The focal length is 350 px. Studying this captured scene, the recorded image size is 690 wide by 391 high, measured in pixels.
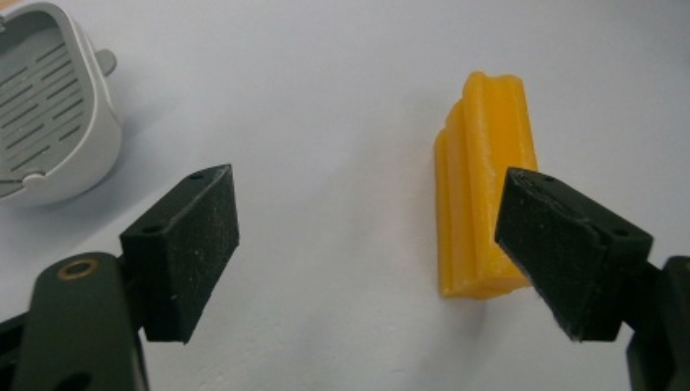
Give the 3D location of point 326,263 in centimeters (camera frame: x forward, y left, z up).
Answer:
(20.7, 1.0, -4.0)

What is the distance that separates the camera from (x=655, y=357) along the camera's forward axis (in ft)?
0.205

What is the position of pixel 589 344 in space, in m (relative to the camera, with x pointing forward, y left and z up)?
(0.193, -0.136, -0.083)

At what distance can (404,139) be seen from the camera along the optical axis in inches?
9.56

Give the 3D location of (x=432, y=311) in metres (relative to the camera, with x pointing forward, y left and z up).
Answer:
(0.198, -0.050, -0.066)

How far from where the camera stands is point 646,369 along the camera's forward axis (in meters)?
0.064

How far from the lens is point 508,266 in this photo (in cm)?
14.4

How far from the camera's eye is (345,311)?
196 millimetres

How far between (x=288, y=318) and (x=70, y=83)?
0.185 metres

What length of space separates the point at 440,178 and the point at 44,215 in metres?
0.246

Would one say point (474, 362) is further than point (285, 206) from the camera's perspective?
No

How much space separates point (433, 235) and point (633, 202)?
5.38 inches

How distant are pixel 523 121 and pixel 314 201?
0.124m

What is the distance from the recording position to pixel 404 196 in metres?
0.226

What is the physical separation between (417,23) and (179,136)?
204 millimetres

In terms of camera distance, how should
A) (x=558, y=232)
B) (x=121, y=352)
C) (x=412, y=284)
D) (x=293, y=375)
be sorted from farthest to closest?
(x=412, y=284)
(x=293, y=375)
(x=558, y=232)
(x=121, y=352)

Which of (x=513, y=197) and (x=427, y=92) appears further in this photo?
(x=427, y=92)

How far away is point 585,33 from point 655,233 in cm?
17.4

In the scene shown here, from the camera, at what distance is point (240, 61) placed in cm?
26.7

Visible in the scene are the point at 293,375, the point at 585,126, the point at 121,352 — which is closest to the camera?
the point at 121,352

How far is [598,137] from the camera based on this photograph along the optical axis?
0.248m

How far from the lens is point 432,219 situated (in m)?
0.220

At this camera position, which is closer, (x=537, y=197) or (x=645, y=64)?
(x=537, y=197)
